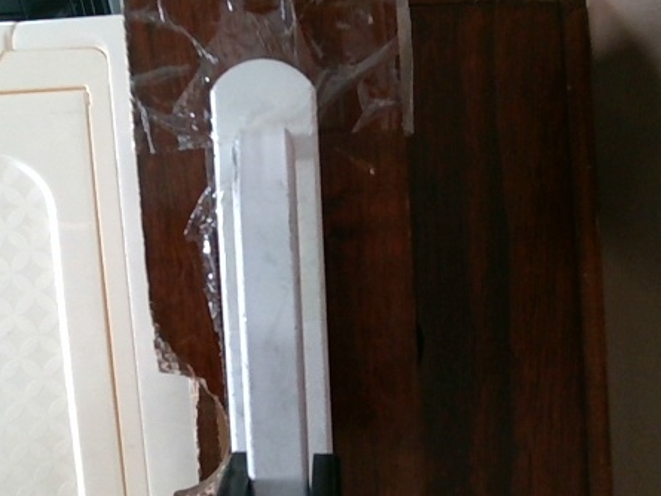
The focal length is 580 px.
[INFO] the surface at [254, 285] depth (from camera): 13.9 cm
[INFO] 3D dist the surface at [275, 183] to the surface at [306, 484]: 7.5 cm
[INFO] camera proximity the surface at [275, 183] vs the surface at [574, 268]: the surface at [275, 183]
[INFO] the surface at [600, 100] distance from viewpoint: 29.0 cm
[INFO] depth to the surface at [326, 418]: 15.2 cm
